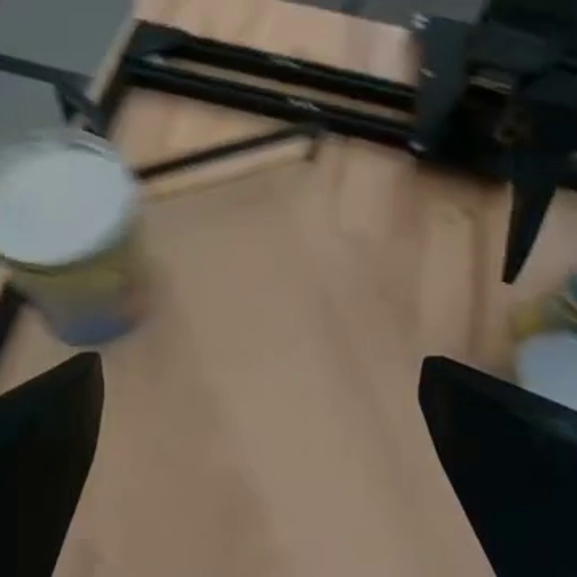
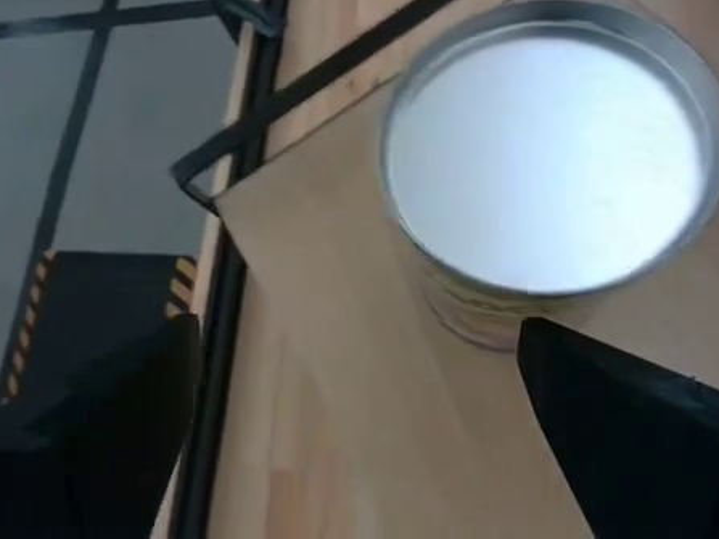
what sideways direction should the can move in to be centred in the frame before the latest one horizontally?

right

